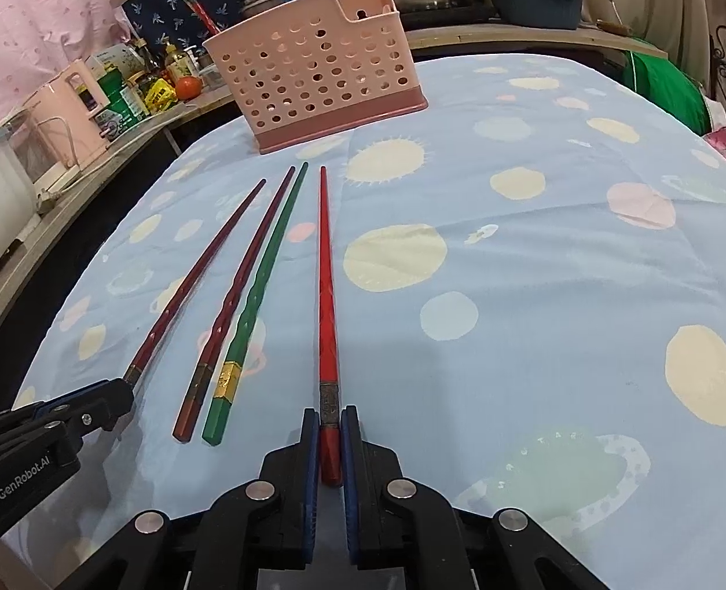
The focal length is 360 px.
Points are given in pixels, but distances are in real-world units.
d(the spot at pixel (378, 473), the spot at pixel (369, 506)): 0.5 inches
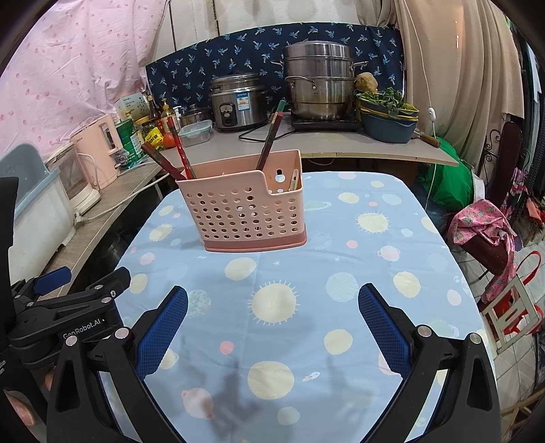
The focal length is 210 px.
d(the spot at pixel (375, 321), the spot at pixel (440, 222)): 41.7 inches
